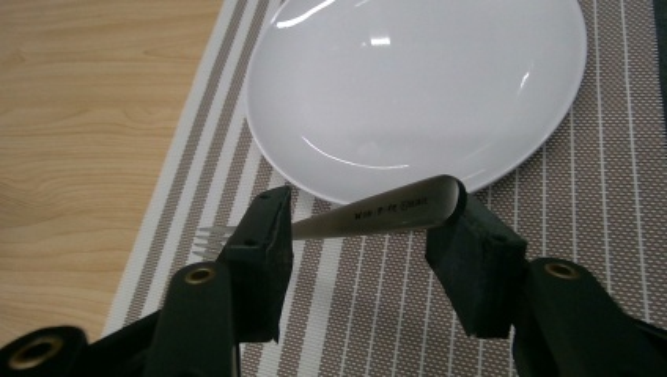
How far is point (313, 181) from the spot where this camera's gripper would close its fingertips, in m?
0.088

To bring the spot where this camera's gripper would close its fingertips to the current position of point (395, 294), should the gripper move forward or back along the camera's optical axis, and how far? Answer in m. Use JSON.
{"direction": "forward", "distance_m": 0.067}

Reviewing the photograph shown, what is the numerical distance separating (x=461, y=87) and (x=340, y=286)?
13.8 cm

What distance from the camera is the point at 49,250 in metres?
0.262

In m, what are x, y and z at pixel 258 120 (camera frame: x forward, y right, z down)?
(0.223, -0.048, -0.044)

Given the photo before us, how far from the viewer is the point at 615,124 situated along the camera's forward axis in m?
0.177

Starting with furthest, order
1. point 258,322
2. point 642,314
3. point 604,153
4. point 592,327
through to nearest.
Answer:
1. point 604,153
2. point 642,314
3. point 258,322
4. point 592,327

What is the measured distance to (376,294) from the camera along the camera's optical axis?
0.596 feet

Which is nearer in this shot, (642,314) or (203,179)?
(642,314)

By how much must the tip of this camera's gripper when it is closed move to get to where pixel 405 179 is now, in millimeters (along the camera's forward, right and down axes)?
(80, 32, -11)

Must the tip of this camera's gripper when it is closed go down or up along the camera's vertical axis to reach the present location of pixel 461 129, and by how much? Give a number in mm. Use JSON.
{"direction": "up", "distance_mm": 40}

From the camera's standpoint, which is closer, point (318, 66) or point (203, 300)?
point (203, 300)

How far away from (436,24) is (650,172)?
0.477 ft

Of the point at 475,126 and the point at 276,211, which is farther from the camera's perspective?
the point at 475,126

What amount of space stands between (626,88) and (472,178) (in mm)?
99

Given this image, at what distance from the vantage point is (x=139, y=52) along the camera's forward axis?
31.5 centimetres

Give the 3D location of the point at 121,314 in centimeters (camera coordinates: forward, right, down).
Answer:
(22.3, -13.9, 8.4)

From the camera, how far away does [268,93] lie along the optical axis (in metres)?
0.233

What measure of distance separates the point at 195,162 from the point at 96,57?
0.623 feet

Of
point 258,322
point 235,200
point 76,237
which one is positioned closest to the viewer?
point 258,322

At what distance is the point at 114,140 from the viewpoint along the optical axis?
0.284 metres

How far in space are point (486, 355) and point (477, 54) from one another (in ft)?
0.557

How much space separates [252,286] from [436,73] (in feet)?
0.617

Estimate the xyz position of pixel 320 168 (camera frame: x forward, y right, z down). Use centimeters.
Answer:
(20.6, -0.8, -1.2)

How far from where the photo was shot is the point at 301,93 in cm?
23.5

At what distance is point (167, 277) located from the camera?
22.3 cm

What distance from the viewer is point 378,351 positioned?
0.172 m
